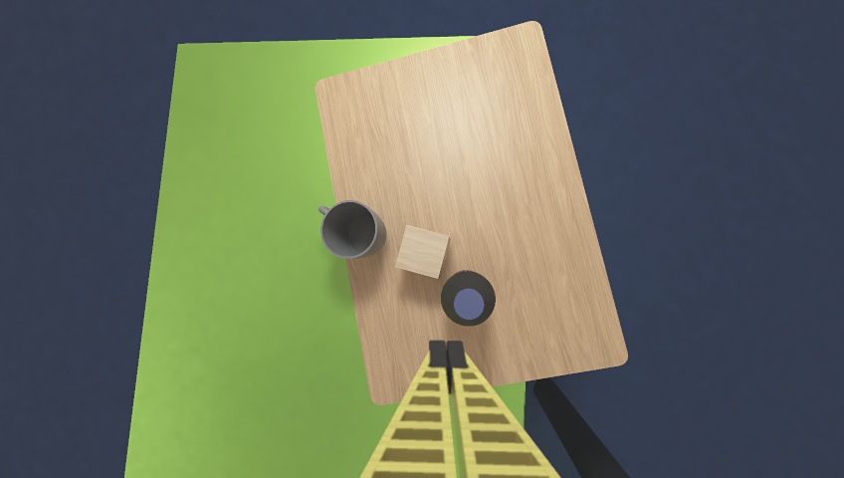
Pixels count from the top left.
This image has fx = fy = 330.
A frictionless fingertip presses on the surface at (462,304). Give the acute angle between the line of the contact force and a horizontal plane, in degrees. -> 90°
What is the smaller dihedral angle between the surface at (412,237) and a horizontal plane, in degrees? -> 0°
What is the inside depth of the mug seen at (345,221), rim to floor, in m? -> 0.087m
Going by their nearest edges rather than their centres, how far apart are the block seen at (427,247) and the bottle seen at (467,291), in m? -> 0.013m
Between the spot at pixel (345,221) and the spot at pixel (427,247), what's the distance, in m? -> 0.148m
